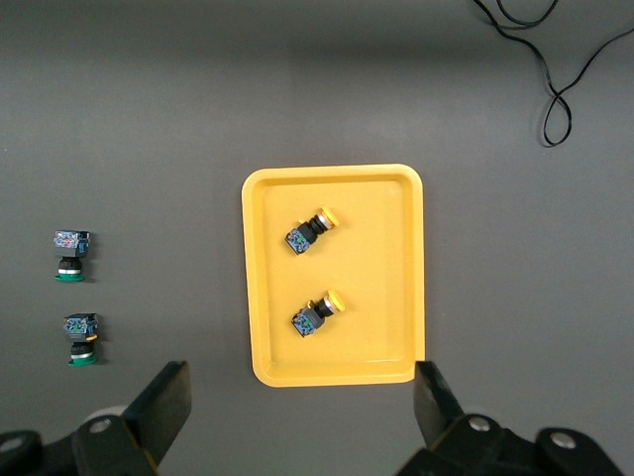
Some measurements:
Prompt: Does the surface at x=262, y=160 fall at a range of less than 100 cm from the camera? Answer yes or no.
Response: yes

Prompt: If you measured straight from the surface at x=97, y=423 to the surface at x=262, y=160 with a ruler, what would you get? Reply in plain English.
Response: The real-world distance between the surface at x=97, y=423 and the surface at x=262, y=160 is approximately 51.4 cm.

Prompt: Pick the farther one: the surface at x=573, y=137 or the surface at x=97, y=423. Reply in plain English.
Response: For the surface at x=573, y=137 versus the surface at x=97, y=423, the deeper object is the surface at x=573, y=137.

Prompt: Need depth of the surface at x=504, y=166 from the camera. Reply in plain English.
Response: Measured from the camera, the surface at x=504, y=166 is 58.4 cm away.

